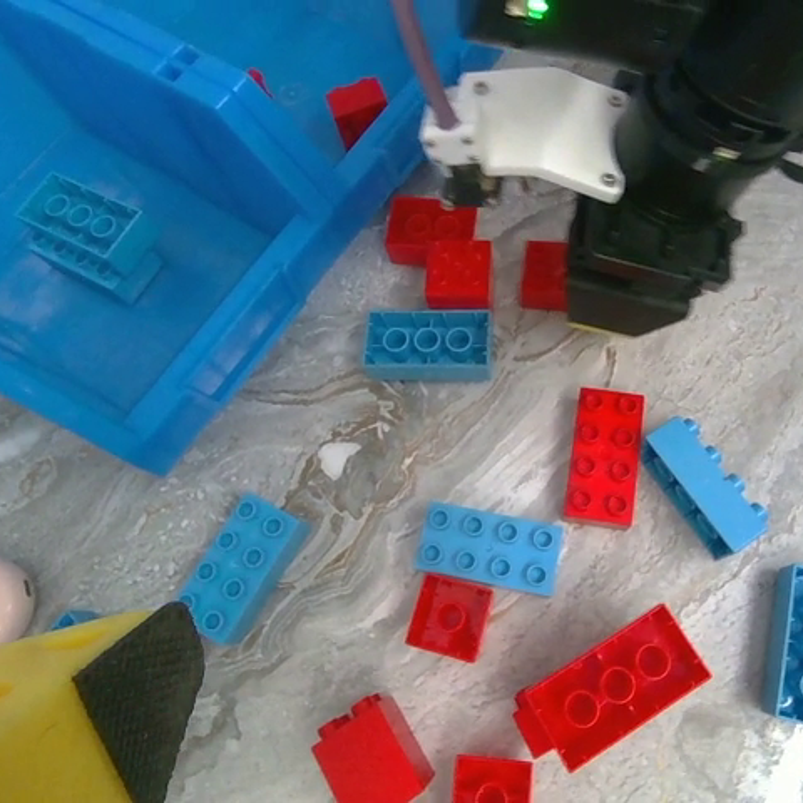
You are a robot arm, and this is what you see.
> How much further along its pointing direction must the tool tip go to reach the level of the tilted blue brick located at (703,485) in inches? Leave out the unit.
7.0
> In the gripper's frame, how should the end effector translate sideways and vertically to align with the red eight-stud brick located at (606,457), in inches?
right 1.8, down 3.3
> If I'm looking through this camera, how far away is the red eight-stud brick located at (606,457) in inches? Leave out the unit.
12.2
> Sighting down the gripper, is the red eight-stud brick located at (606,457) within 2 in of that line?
no
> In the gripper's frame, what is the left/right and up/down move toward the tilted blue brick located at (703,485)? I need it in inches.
right 3.4, down 3.4
